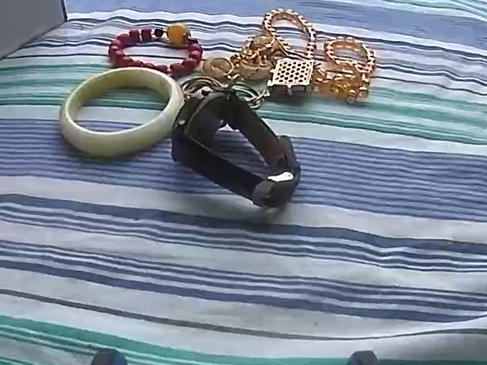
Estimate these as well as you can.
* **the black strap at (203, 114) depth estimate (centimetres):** 25
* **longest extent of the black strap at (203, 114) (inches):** 3
